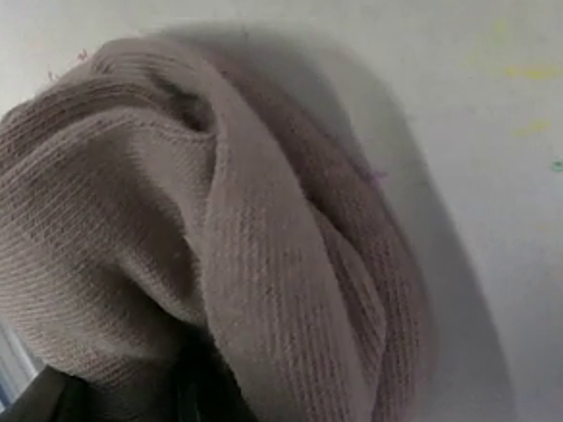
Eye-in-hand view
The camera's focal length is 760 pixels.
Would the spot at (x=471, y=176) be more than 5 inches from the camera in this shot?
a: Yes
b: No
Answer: b
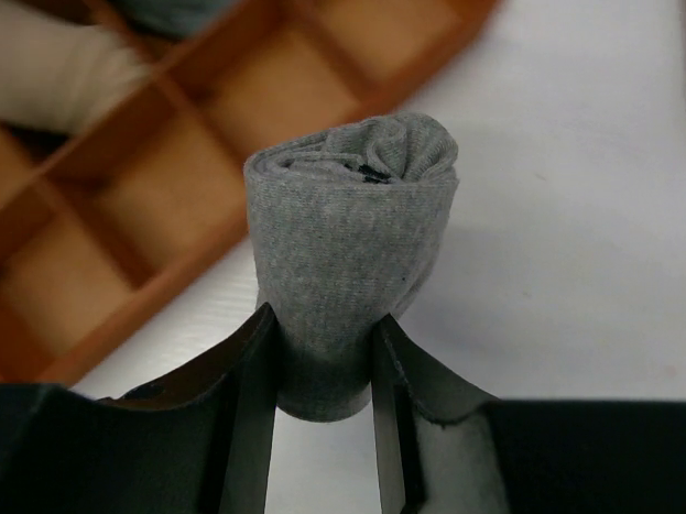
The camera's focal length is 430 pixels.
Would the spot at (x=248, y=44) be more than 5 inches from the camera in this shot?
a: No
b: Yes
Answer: b
